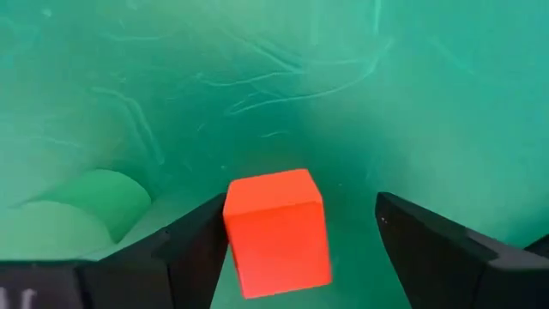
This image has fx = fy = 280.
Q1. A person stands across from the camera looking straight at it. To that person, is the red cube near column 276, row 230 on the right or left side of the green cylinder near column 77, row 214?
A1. left

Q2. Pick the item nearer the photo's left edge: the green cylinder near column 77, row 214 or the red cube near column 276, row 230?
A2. the green cylinder

